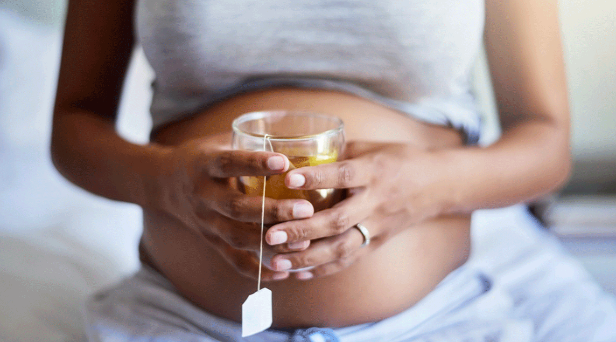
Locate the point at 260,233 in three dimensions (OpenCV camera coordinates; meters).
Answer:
(-0.05, 0.06, 0.47)

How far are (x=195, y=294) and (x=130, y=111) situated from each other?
38.3 inches

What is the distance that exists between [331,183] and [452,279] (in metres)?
0.34

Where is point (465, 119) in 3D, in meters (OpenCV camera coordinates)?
(0.25, -0.08, 0.74)

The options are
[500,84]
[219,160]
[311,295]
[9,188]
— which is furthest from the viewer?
[9,188]

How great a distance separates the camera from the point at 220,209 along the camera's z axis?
1.53ft

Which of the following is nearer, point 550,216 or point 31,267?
point 31,267

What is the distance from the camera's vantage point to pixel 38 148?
4.31 ft

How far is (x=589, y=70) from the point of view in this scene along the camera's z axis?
1307 mm

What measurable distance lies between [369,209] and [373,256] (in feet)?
0.40

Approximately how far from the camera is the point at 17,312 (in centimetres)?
75

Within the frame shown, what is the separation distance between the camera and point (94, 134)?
697 mm

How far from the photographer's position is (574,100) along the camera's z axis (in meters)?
1.36

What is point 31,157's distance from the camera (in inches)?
50.9

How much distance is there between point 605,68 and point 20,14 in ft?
5.79

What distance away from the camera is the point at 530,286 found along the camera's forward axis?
2.67ft

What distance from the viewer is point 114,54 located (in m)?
0.77

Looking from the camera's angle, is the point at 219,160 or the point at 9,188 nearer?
the point at 219,160

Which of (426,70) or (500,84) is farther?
(500,84)

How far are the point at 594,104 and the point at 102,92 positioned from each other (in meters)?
1.28

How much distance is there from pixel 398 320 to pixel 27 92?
1.23 m

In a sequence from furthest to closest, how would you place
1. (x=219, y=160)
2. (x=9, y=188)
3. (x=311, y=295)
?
(x=9, y=188) > (x=311, y=295) > (x=219, y=160)

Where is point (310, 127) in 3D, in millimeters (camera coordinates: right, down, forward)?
(3, -50, 543)
